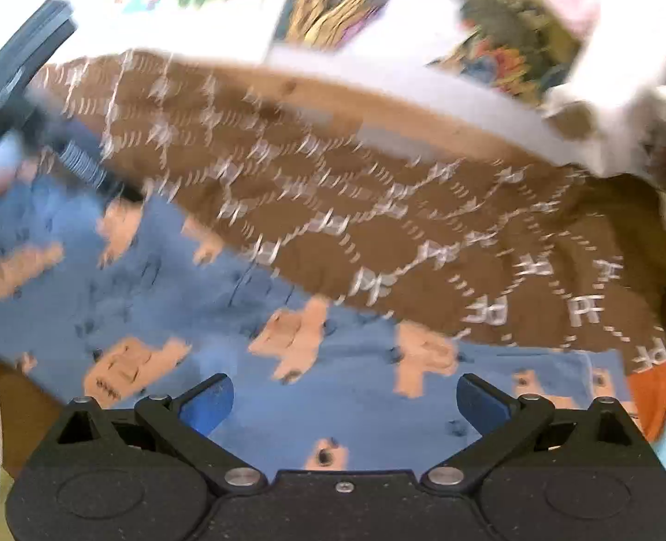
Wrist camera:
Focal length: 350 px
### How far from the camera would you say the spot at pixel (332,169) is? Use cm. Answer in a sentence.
From the lens, the spot at pixel (332,169) is about 46.9 cm away.

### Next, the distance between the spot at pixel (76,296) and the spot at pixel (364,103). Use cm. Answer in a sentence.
The spot at pixel (76,296) and the spot at pixel (364,103) sit about 48.3 cm from each other.

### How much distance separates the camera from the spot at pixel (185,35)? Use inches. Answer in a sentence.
The z-distance from the camera to the spot at pixel (185,35) is 22.2 in.

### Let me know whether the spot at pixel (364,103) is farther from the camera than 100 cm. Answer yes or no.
no

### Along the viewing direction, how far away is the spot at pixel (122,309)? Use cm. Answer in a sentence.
The spot at pixel (122,309) is at a depth of 21.3 cm.

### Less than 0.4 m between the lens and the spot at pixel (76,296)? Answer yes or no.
yes

